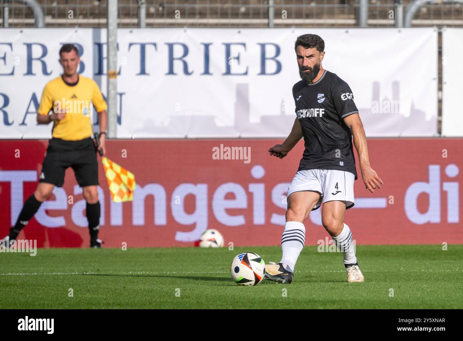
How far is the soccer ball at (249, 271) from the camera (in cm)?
646.9
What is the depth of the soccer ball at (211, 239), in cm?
1104.7
